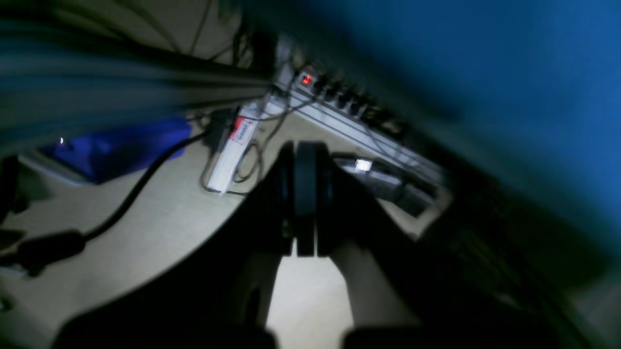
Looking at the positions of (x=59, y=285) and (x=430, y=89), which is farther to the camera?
(x=59, y=285)

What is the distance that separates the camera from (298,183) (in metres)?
0.092

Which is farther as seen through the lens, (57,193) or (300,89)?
(57,193)

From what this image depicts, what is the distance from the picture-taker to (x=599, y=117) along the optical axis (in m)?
0.105

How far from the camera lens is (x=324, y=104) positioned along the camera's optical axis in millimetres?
659

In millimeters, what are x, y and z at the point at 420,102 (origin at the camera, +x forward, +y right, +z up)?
(129, 53, 35)

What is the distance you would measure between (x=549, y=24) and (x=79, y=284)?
5.032 feet

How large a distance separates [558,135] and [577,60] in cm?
3.1

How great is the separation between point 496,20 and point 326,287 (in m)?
1.072

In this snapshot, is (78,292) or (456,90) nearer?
(456,90)

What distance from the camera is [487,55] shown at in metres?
0.104

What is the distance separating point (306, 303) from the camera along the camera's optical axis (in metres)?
1.071

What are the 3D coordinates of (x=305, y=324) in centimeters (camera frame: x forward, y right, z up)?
(110.7, -2.2, -62.5)

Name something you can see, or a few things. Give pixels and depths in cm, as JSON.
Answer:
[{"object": "power strip", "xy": [340, 103], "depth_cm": 64.9}]

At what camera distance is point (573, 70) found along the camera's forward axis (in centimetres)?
9.9

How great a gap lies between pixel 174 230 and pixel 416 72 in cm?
106.8

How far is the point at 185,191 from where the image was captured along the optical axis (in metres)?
0.942

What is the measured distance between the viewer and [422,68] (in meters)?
0.118
